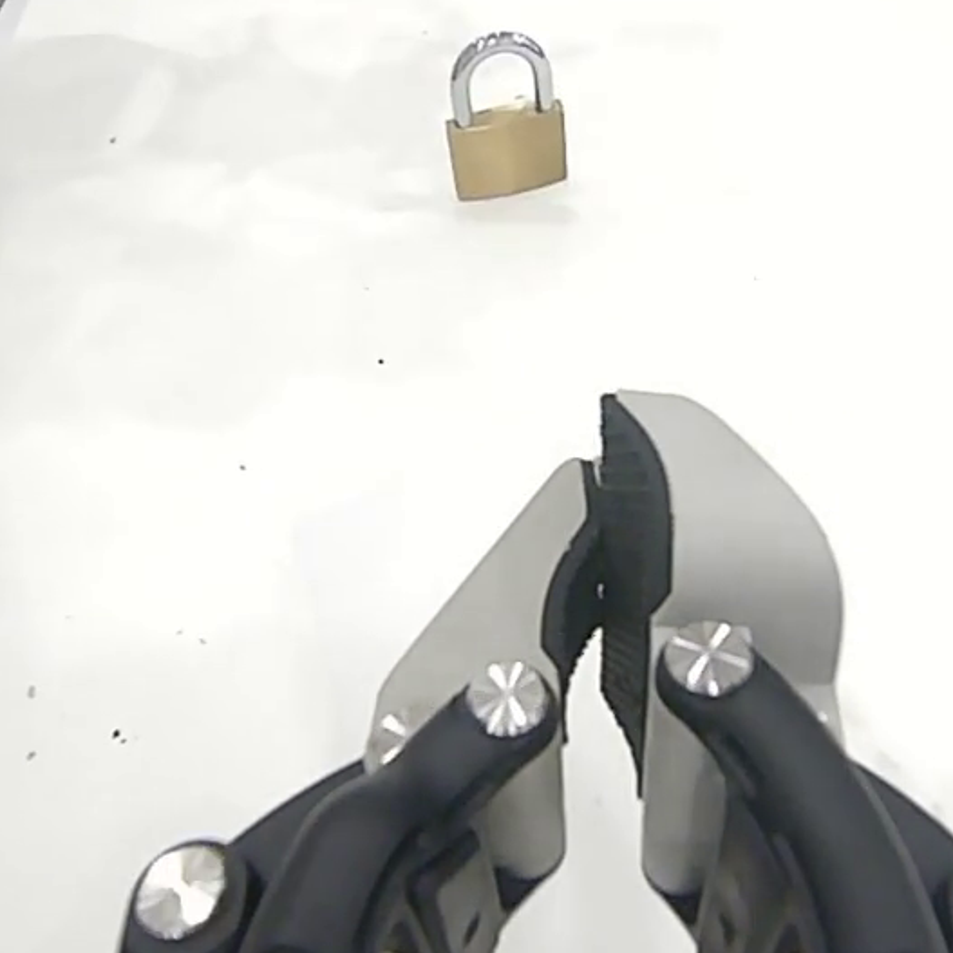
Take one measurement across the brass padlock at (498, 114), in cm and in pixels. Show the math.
True span ≈ 4.3 cm
Endpoints: (450, 122), (558, 105)
Apparent span = √((558 - 450)² + (122 - 105)²) = 109 px
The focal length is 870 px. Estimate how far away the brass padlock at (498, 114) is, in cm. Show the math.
Depth = focal length · true span / apparent span = 870 · 4.3 / 109 = 34.3 cm
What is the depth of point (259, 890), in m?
0.07
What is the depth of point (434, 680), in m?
0.09
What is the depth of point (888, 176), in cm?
35.3
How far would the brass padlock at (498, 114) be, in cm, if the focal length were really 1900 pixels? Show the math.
Depth = focal length · true span / apparent span = 1900 · 4.3 / 109 = 75.0 cm
